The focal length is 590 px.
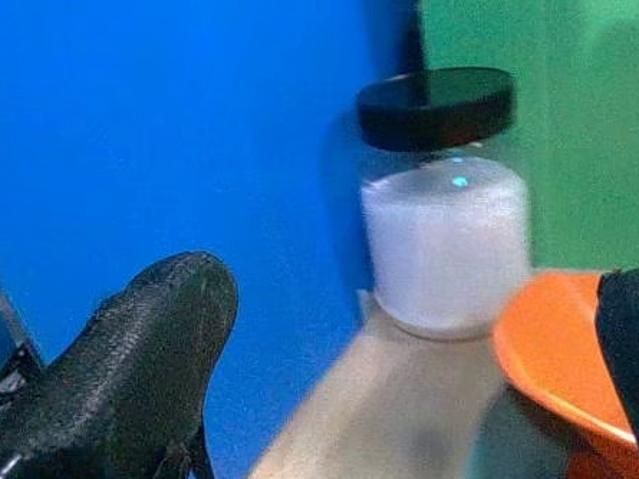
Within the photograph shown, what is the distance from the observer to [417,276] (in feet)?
1.183

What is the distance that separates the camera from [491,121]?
315 millimetres

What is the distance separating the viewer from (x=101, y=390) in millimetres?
63

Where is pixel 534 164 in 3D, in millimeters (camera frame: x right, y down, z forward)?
(150, -52, 396)

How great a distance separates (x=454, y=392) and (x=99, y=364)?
29.7 cm

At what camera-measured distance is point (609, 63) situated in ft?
1.136

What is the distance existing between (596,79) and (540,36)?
0.146 ft

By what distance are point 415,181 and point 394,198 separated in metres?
0.017

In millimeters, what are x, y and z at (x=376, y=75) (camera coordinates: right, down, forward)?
(41, -117, 415)

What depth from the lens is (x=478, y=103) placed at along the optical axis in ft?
1.007

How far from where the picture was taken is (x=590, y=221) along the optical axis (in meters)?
0.398

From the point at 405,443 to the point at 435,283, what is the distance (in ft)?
0.326

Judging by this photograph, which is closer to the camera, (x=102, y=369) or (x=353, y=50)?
(x=102, y=369)

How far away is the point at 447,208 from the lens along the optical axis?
33.6 cm

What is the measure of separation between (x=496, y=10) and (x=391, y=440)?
0.881 feet

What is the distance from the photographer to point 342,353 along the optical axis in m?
0.391

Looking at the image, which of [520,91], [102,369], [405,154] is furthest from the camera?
[520,91]

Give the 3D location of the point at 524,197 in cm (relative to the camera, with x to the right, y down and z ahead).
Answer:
(13.1, -2.7, 36.4)

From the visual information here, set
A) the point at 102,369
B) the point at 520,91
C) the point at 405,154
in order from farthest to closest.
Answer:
the point at 520,91, the point at 405,154, the point at 102,369

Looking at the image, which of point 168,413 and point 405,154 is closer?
point 168,413

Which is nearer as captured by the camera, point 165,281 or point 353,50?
point 165,281

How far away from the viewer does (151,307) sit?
7.6 cm

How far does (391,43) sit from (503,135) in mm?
140
